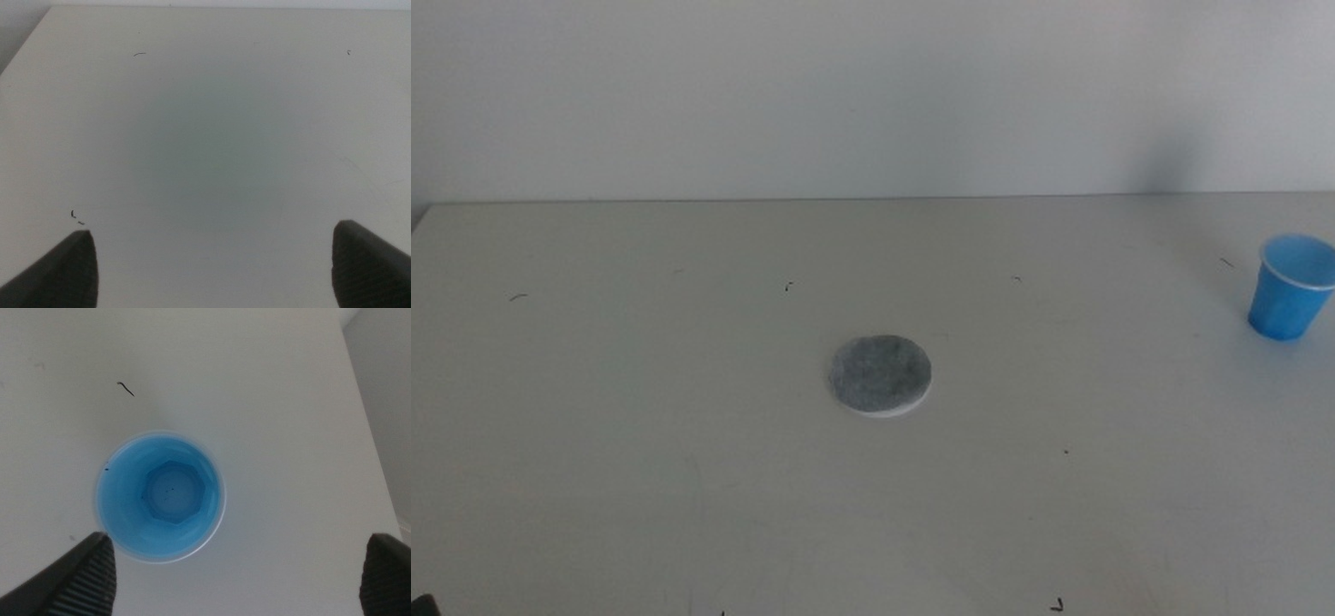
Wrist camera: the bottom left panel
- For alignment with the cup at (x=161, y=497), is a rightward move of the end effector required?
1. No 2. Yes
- 1
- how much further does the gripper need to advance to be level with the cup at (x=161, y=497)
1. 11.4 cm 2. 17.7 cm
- 2
